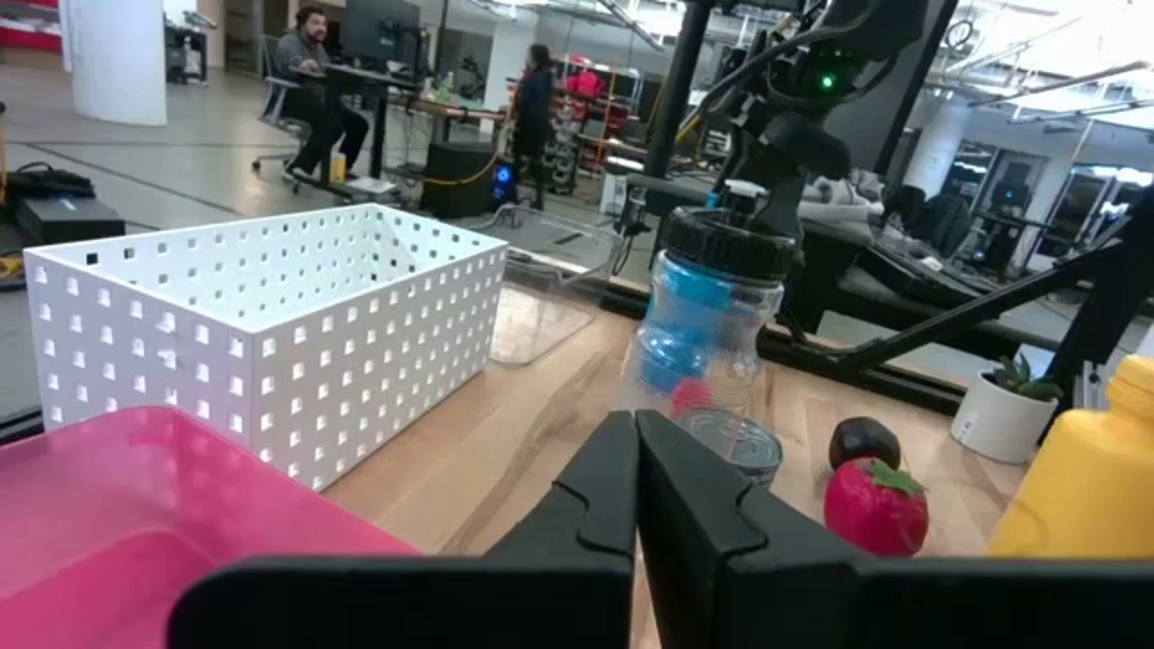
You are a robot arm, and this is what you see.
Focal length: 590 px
Tip to tip, the black lid measures about six centimetres.
